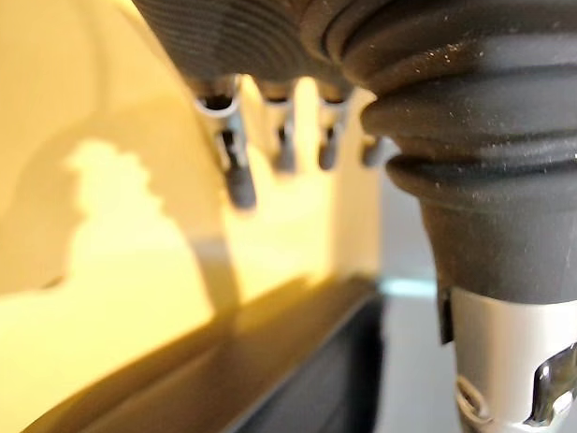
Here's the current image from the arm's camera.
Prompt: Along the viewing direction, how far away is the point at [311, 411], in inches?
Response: About 5.2 inches from the camera.

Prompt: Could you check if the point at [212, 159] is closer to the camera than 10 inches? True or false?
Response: True.

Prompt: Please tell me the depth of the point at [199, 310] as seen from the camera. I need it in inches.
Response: Around 4.0 inches.

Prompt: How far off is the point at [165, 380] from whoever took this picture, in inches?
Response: Its depth is about 3.6 inches.

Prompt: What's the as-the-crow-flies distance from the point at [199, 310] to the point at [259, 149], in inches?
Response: Roughly 4.1 inches.

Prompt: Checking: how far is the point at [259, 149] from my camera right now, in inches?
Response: The depth is 6.8 inches.

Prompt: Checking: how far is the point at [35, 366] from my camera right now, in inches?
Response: I'd say 3.6 inches.

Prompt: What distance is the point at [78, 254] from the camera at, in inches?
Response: It's about 3.9 inches away.

